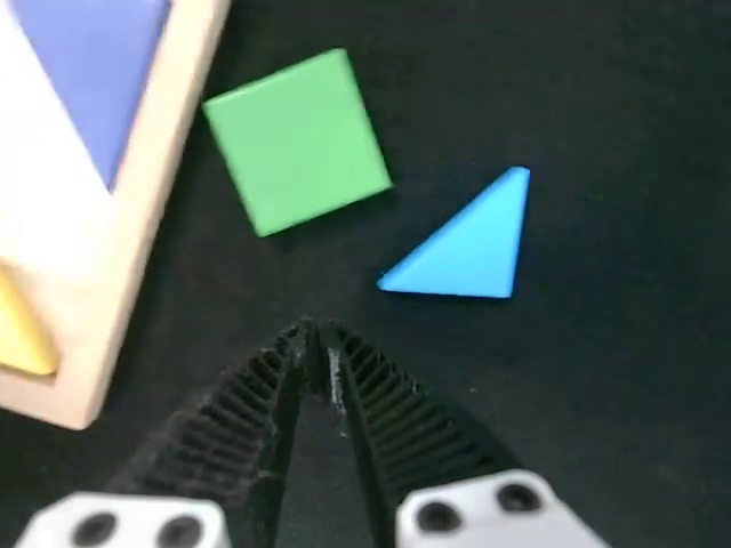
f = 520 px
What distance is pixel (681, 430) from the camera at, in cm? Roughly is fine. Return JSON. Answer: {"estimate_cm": 16}
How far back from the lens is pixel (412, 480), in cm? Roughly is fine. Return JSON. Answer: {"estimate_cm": 8}
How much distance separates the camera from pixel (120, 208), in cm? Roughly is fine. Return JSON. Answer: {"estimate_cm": 13}
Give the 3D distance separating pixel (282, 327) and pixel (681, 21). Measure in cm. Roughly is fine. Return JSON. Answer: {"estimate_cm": 13}
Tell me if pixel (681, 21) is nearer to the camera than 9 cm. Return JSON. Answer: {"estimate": false}
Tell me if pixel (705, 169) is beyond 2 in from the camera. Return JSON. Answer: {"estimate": true}
